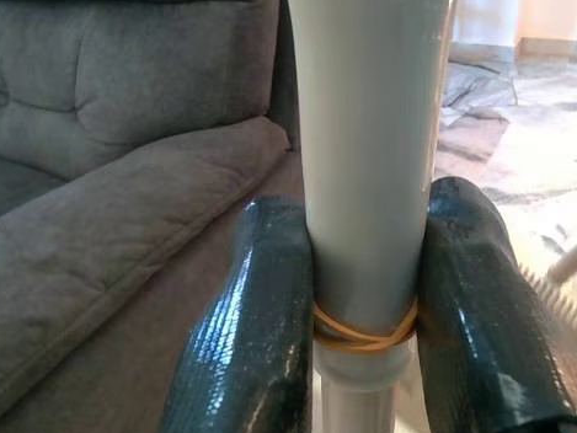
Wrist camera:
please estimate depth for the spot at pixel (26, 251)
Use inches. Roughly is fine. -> 23 inches.
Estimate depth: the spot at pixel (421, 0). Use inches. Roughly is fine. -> 2 inches.
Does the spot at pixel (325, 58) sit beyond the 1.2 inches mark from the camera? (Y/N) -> Y.
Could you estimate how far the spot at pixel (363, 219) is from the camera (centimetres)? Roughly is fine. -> 8 centimetres.
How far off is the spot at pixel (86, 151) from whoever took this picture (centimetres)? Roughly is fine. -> 90 centimetres.
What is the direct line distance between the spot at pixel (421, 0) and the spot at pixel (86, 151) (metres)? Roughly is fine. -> 0.92 metres.
